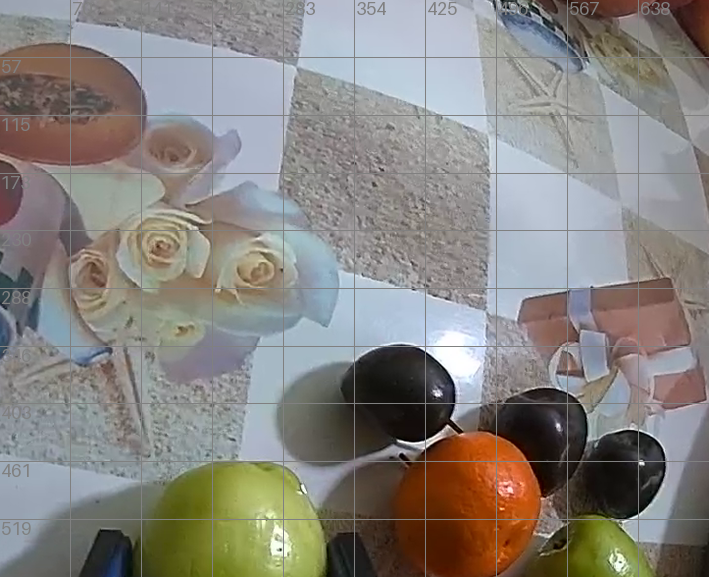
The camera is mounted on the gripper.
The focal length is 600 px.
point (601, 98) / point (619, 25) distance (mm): 79
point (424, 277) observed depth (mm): 168
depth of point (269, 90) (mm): 165
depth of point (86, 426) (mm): 120
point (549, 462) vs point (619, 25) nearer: point (549, 462)
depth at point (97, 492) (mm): 116
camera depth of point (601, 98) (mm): 234
